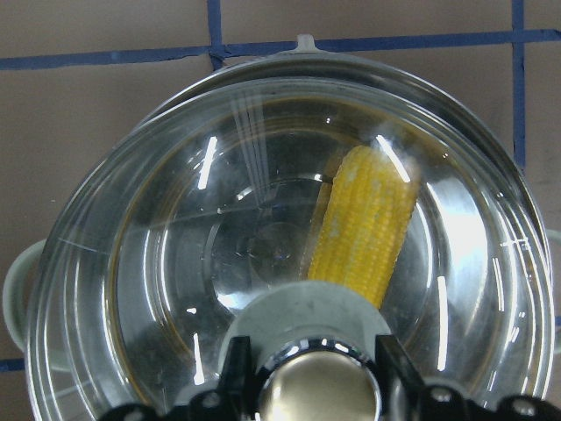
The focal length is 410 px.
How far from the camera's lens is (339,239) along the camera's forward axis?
243 mm

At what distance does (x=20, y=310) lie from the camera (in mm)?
209

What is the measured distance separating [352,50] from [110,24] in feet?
0.620

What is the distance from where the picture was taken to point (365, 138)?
0.758 feet

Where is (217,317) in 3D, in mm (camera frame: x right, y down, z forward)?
(-46, 75, 288)

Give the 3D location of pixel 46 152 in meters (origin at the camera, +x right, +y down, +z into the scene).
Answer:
(-0.184, -0.046, 0.318)

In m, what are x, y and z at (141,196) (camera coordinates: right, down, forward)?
(-0.072, -0.007, 0.209)

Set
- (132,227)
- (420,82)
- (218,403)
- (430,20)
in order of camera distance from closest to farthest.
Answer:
(218,403) < (420,82) < (132,227) < (430,20)

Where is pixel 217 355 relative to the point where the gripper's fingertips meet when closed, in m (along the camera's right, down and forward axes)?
(-0.057, 0.044, 0.126)

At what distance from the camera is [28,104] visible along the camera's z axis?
315 millimetres

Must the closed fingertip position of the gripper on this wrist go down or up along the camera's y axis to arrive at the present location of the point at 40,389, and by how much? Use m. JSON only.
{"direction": "down", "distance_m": 0.024}

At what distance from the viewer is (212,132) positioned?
211 millimetres

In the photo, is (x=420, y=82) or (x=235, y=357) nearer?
(x=235, y=357)

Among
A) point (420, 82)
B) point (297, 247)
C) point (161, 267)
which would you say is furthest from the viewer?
point (297, 247)

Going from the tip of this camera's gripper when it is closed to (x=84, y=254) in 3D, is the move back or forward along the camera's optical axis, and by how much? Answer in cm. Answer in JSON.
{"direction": "forward", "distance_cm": 3.6}

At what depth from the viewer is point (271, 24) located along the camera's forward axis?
318 millimetres

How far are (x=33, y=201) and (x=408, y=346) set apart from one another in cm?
30.3

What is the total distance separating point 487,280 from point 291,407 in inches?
5.84

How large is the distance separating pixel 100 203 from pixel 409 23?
0.269m

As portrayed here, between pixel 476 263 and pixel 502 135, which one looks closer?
pixel 476 263

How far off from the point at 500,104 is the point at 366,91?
0.196 m

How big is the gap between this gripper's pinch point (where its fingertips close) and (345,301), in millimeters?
26

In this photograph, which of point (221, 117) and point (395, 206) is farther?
point (395, 206)

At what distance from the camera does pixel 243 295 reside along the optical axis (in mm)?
296

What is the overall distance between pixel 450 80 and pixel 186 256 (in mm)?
247

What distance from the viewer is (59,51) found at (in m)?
0.313

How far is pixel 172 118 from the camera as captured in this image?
0.187 m
